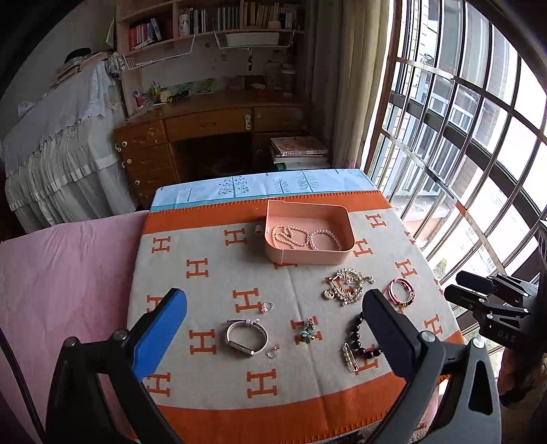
- For this image, determine the depth of the white watch at x=246, y=336. (Unit: cm) No need to be exact. Format: JSON
- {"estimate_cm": 31}
- In this image, is the wooden desk at x=212, y=126 over 51 cm away from the camera? Format: JSON
- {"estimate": true}
- Tell me the distance from the viewpoint to the pearl pin at x=350, y=357. (Unit: cm) No need to be exact. Format: JSON
- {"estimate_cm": 28}
- Distance from the wooden desk at x=212, y=126 to the white watch at x=246, y=336 in cm? No need to be exact. Format: JSON
- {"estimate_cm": 106}
- If I'm looking through this camera, how far away is the green brooch at x=308, y=330 in cm? No need to be exact. Format: JSON
- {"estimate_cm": 31}
- Tell me the distance between the camera and the blanket at x=212, y=273. (Unit: cm) No need to be exact. Format: JSON
- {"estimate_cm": 38}
- Guess how far the pink box at x=309, y=254 is from the lens. (Unit: cm) No need to be exact. Format: JSON
- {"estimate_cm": 37}
